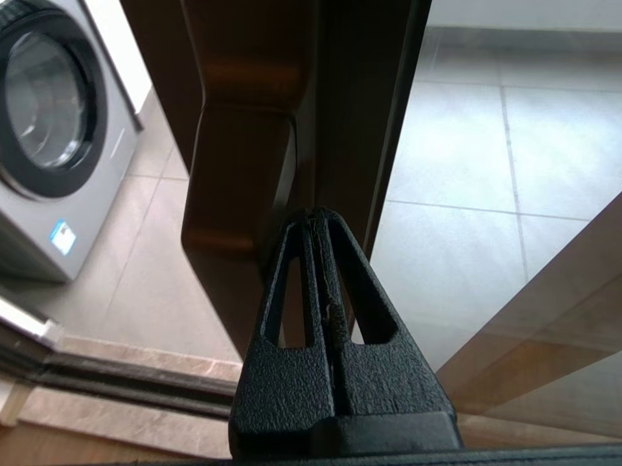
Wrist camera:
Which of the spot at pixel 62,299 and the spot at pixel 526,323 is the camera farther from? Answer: the spot at pixel 62,299
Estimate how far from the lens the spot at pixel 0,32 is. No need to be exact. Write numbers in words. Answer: eighty-one centimetres
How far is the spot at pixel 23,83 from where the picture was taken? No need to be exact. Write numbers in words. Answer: ninety-three centimetres
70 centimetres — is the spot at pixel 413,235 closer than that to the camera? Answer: no
